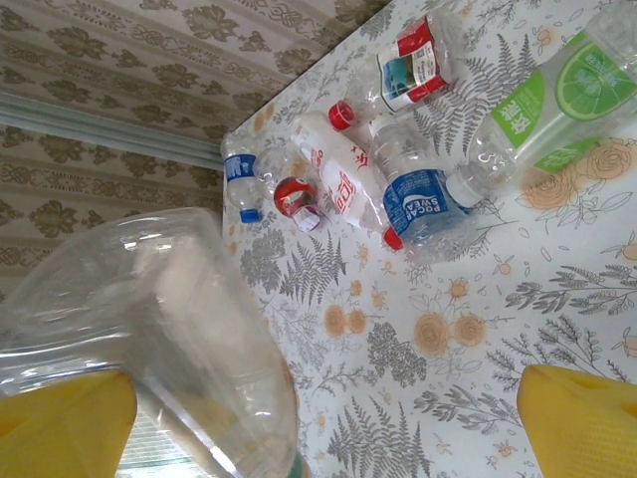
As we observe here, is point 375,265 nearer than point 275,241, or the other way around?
point 375,265

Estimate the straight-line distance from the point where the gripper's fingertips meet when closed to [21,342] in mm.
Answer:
76

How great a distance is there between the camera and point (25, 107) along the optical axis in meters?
0.659

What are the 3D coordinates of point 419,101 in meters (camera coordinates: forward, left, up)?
(0.419, -0.106, 0.149)

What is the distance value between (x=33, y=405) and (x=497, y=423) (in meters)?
0.342

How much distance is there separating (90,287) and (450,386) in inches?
13.33

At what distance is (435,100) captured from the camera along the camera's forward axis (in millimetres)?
402

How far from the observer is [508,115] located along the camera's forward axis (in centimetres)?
27.9

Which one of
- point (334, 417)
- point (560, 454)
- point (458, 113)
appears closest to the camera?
point (560, 454)

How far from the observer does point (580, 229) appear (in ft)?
0.937

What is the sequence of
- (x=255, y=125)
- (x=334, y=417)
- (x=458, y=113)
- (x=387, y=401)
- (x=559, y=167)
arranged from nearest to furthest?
(x=559, y=167) < (x=458, y=113) < (x=387, y=401) < (x=334, y=417) < (x=255, y=125)

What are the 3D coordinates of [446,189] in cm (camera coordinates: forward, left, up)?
(33.8, -10.9, 4.3)

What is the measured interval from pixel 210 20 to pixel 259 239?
0.335m

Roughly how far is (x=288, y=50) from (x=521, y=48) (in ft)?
1.107

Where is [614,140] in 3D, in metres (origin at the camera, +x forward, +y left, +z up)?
(0.274, -0.209, 0.070)

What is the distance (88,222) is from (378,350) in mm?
592

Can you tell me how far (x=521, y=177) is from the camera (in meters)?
0.292

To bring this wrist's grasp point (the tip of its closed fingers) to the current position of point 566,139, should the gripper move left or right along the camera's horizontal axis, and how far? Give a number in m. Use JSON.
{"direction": "right", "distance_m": 0.165}

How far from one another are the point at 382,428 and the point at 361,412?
34 mm

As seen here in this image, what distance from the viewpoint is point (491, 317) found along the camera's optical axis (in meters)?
0.334

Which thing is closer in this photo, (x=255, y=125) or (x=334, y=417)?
(x=334, y=417)

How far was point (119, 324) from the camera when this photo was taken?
0.318 ft

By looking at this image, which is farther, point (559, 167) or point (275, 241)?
point (275, 241)

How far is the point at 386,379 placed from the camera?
0.419 meters

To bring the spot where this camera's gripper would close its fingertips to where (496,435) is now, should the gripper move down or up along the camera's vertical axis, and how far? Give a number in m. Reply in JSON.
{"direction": "down", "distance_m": 0.128}

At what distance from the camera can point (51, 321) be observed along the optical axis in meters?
0.096

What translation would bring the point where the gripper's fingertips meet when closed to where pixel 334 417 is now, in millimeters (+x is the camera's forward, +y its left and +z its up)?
(386, -16, -186)
